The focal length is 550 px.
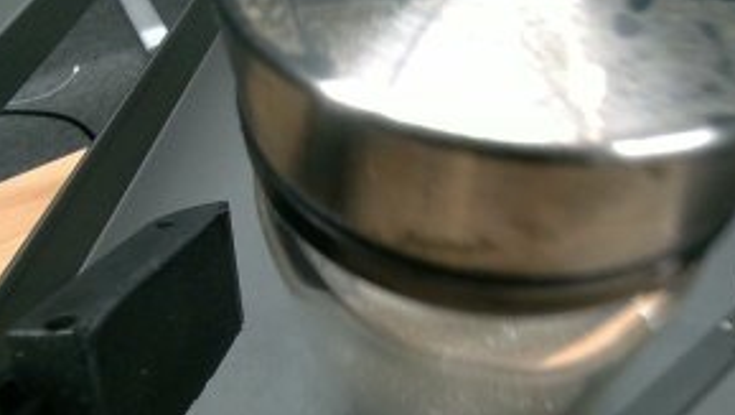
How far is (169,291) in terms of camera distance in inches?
2.98

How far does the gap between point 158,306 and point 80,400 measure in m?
0.01

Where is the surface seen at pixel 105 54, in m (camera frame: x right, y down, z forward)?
(-0.756, -0.447, 1.695)

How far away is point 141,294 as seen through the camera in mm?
70

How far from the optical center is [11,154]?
4.826ft

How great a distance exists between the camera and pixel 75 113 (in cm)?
154.8

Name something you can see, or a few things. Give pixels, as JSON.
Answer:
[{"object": "brushed steel lid", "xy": [517, 182]}]

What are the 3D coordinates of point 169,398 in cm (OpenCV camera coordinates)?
(-2.6, 2.5, 7.6)

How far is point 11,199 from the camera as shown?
1.326 feet

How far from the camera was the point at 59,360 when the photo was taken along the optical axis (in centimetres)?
6.1

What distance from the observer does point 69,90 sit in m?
1.60

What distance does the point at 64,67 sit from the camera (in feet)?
5.47

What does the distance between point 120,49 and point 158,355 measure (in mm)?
1841
